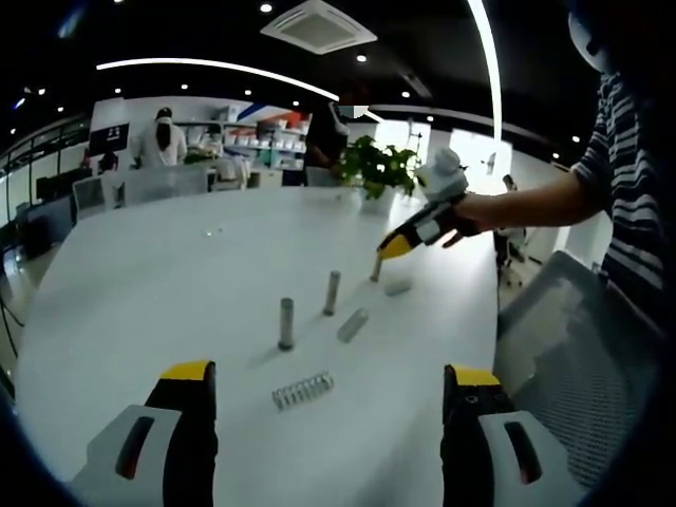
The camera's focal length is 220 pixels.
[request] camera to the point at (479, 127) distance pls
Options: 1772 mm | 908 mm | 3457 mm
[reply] 3457 mm
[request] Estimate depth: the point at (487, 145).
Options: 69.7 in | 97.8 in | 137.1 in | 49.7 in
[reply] 137.1 in
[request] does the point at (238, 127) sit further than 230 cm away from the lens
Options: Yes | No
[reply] Yes
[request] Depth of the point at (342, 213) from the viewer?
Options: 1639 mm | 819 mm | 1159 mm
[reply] 819 mm
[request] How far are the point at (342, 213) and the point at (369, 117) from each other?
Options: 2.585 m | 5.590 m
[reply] 5.590 m
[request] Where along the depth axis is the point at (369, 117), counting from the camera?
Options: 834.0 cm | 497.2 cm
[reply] 497.2 cm
